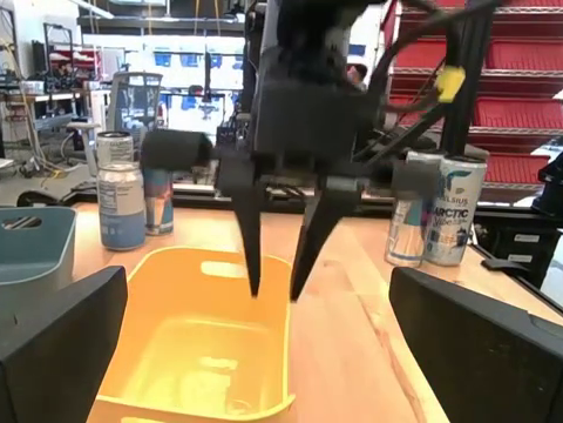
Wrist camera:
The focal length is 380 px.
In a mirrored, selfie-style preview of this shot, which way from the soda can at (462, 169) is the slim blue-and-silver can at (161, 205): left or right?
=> right
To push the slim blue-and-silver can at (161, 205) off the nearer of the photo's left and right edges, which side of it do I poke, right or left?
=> right
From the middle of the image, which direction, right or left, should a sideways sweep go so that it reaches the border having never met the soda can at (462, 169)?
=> left
